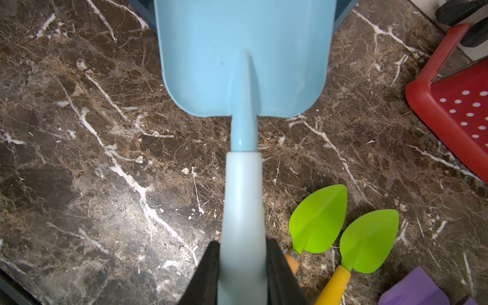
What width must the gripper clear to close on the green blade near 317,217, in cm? The green blade near 317,217 is approximately 8 cm in width.
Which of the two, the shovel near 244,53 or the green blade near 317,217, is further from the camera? Of the two, the shovel near 244,53 and the green blade near 317,217, the farther is the green blade.
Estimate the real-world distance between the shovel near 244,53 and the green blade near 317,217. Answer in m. As the crow flies, the shovel near 244,53 to the green blade near 317,217 is 0.24 m.
